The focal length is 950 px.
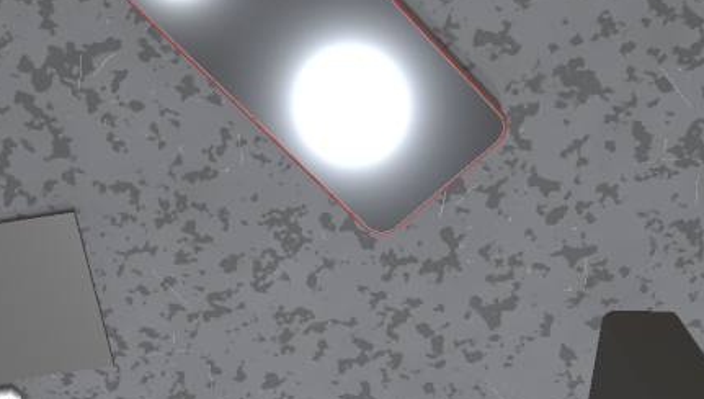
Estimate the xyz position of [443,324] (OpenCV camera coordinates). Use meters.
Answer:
(0.041, 0.056, 0.440)

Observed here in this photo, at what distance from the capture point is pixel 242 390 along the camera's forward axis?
0.446 meters

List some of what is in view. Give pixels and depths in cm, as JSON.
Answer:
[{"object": "phone", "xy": [312, 44], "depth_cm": 37.3}, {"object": "tile", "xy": [13, 296], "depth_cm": 41.4}]

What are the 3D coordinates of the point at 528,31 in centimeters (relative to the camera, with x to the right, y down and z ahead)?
(7.0, -6.7, 38.7)

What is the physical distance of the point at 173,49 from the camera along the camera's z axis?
377mm

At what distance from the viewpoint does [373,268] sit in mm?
425

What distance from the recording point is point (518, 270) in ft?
1.416

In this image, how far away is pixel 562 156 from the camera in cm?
41.1

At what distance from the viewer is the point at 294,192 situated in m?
0.407

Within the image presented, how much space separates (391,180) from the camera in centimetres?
40.0

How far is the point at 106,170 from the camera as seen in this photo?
39.6 centimetres

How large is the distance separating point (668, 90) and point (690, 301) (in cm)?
10.2
